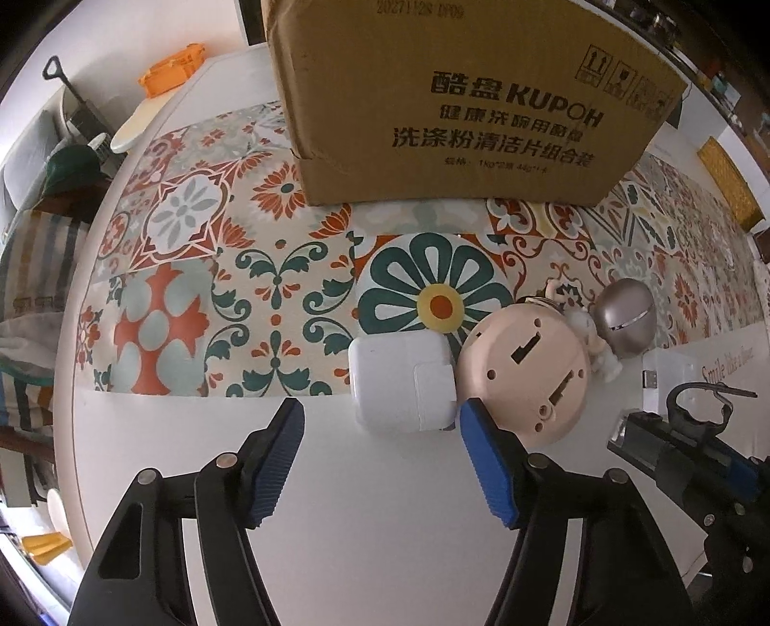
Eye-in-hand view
Operator: Would 'it's to the right of the pink round gadget' be a correct hint for locating the white power adapter in this photo?
Robot: No.
Operator: If image x increased to the left instead, would the x of the pink round gadget minus the x of the white power adapter be negative or positive?
Robot: Negative.
